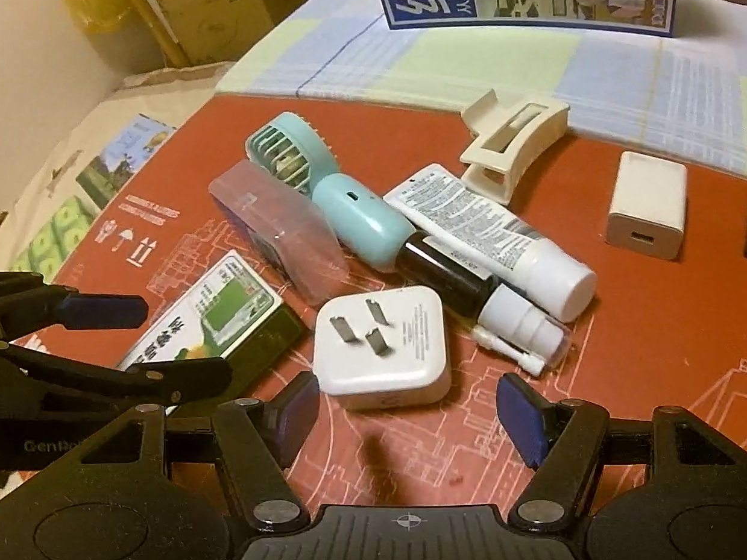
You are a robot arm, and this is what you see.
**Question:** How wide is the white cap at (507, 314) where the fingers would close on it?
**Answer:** 1.9 centimeters

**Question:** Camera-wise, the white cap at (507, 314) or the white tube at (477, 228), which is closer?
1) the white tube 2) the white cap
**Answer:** 2

